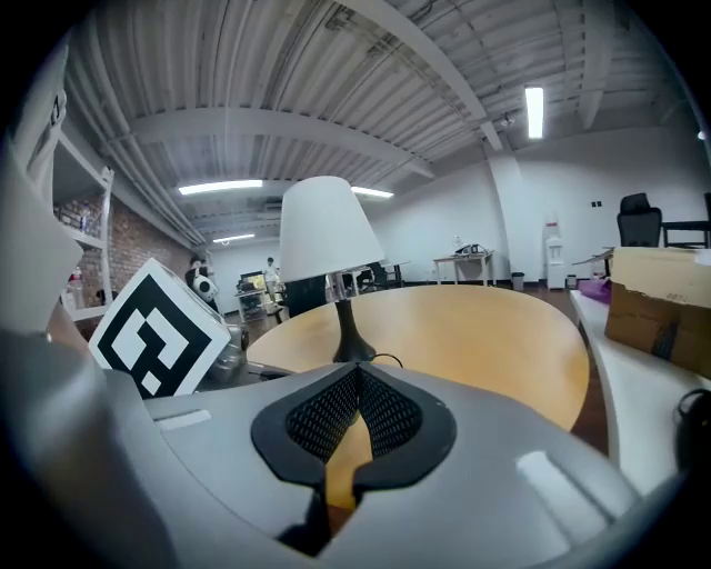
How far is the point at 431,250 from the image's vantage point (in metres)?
4.059

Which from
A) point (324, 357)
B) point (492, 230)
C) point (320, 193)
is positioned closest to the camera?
point (320, 193)

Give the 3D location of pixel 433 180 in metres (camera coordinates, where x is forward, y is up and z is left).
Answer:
(3.505, 2.395, -1.846)

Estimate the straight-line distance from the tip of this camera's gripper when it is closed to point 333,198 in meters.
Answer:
0.244

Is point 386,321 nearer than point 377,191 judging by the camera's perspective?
Yes

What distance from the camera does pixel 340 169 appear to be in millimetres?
3276

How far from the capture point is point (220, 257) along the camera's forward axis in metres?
4.307

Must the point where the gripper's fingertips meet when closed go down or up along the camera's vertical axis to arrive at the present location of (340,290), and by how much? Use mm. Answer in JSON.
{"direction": "up", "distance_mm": 30}

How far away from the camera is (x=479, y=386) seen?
0.640ft

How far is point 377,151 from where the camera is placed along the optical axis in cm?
240.0

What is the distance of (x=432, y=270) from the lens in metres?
4.175

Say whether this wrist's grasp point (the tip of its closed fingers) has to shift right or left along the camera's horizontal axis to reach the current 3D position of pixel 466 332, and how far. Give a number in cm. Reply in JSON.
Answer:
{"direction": "right", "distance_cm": 27.4}

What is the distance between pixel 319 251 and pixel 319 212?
6.6 cm

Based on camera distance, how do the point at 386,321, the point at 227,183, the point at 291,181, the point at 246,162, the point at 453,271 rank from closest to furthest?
1. the point at 386,321
2. the point at 227,183
3. the point at 246,162
4. the point at 291,181
5. the point at 453,271

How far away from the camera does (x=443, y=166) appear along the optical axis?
3.201m

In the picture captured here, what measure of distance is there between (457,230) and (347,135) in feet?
9.881

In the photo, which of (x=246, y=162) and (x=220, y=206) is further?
(x=220, y=206)

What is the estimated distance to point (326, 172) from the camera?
10.882 ft

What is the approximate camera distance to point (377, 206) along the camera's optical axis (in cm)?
501.5

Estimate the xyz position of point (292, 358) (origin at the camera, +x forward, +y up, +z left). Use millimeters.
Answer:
(387, -203, 166)

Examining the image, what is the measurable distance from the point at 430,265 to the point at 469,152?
9.314ft

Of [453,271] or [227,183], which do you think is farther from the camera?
[453,271]

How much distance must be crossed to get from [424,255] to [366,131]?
316.3 centimetres

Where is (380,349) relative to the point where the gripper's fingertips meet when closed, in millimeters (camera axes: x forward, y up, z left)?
(265, -112, -60)

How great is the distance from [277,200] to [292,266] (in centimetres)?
469.0

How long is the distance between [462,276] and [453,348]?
4010 millimetres

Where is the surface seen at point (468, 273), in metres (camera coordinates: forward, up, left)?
(3.480, 0.122, -2.577)
